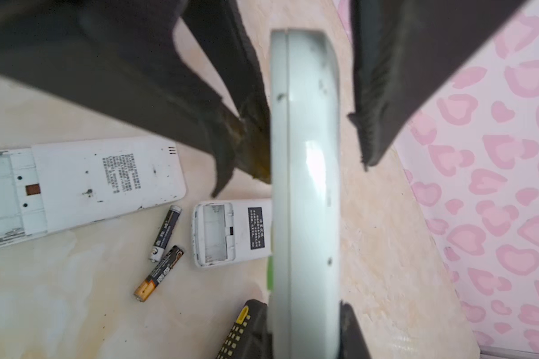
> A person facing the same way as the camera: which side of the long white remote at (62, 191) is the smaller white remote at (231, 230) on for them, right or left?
right
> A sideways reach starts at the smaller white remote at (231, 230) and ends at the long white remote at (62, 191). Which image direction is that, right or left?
left
